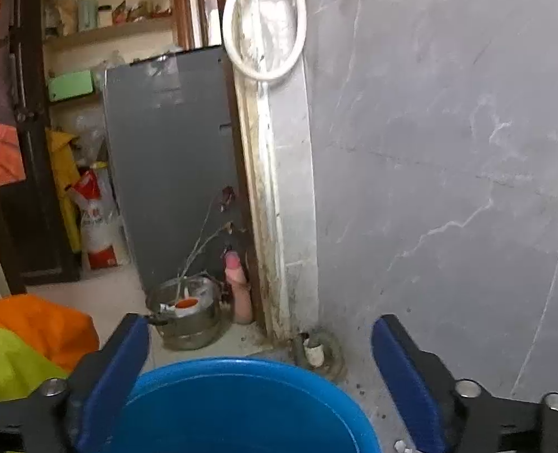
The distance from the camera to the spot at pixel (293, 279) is 0.890m.
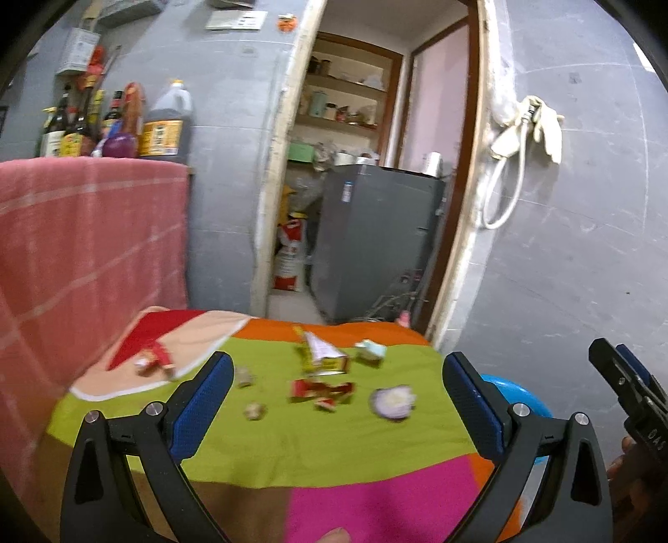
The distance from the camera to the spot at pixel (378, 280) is 1.257m.
